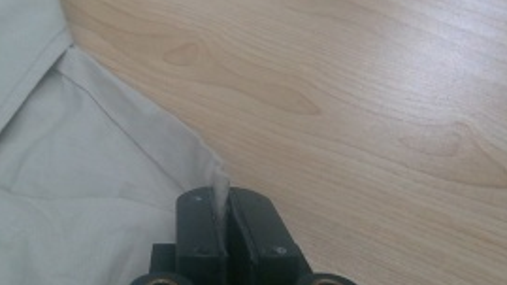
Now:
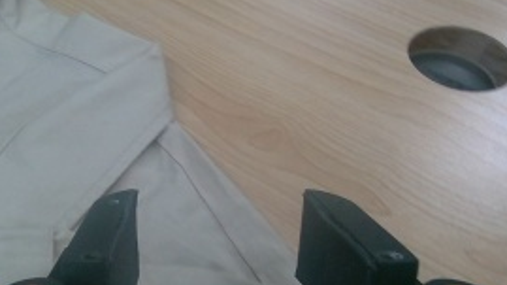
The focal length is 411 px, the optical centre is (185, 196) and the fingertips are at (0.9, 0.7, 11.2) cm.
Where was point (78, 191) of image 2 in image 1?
out of view
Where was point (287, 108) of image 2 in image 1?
[201, 20]
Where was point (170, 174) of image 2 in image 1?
[74, 102]
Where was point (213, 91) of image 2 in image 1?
[117, 11]
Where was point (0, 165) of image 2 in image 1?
out of view
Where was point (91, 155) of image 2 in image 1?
out of view
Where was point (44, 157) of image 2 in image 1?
out of view
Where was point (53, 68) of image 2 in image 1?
out of view
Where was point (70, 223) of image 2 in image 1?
out of view
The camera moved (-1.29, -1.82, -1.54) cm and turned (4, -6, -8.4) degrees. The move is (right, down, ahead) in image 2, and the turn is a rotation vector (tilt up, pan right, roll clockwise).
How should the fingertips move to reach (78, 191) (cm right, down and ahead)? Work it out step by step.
In image 1: out of view, so can't triangulate
Estimated depth ≈ 16.0 cm
Right of the camera = (x - centre x) · depth / focal length = (78 - 185) · 16.0 / 411 = -4.2 cm
Down from the camera = (y - centre y) · depth / focal length = (191 - 196) · 16.0 / 411 = -0.2 cm
From the fingertips = (right, down, depth) - fingertips = (-4.2, -0.2, 16.0) - (0.9, 0.7, 11.2) = (-5.1, -0.9, 4.8) cm
Would closing now pinch that exact spot? no
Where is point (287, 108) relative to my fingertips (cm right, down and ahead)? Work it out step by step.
In image 1: (201, 20)
Lens distortion: small
Corrected for the turn = (201, 20) rotated by (-4, 6, 8.4) degrees = (267, 58)
Shift in y = 58 - 108 = -50 px
Pixels from centre = 58 - 196 = -138 px
Depth = (focal length · move down - pixels from centre · move ahead) / shift = (411 · (-1.82) - (-138) · (-1.54)) / (-50) = (-748.02 - 212.52) / (-50) = -960.54 / (-50) = 19.2 cm
Right of the camera = (x - centre x) · depth / focal length = (287 - 185) · 19.2 / 411 = 4.8 cm
Down from the camera = (y - centre y) · depth / focal length = (108 - 196) · 19.2 / 411 = -4.1 cm
From the fingertips = (right, down, depth) - fingertips = (4.8, -4.1, 19.2) - (0.9, 0.7, 11.2) = (3.9, -4.8, 8.0) cm
Would closing now pinch that exact spot? no
